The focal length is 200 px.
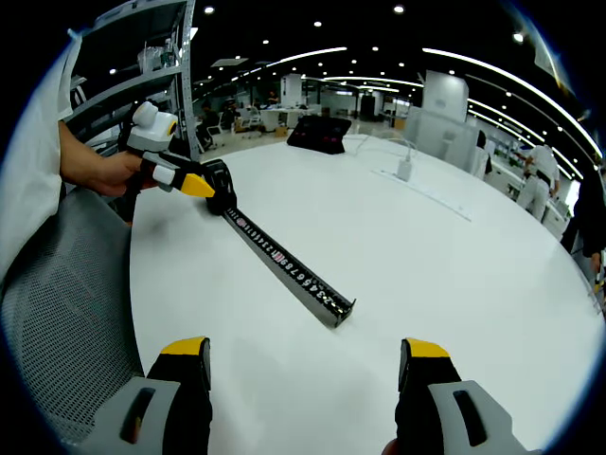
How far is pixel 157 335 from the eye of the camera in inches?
5.73

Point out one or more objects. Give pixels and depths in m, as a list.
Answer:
- case [220,185]: 0.300 m
- blade [283,265]: 0.217 m

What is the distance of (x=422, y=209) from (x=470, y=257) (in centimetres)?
12.6

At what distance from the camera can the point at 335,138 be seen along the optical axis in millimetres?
597

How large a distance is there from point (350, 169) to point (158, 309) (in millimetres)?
462

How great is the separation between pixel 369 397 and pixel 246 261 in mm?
192

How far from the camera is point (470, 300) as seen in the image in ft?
0.577

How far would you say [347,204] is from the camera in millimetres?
321

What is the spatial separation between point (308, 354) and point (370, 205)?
0.256m

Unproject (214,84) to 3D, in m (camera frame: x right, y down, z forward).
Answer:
(-2.523, -4.314, 3.913)

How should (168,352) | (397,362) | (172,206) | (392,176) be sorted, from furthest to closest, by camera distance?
(392,176), (172,206), (397,362), (168,352)

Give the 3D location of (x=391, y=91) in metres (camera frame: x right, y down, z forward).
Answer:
(2.325, -4.004, 3.947)

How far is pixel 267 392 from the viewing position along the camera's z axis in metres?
0.121

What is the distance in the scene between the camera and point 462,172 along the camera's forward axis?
0.534 meters

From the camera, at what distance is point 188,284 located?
0.197 m

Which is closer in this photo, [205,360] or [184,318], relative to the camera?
[205,360]

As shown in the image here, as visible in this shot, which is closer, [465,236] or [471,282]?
[471,282]

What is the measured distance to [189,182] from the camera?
24.3cm
